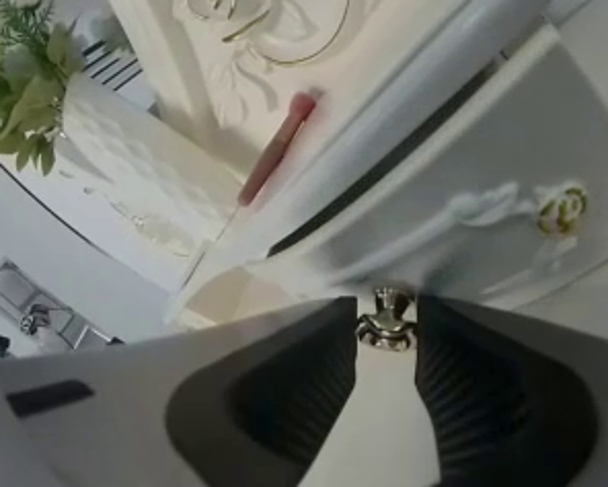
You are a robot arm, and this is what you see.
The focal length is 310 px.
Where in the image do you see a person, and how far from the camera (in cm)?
Can't see any person.
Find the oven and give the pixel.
No oven in view.
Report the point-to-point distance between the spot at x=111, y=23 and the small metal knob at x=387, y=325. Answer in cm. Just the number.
40.4
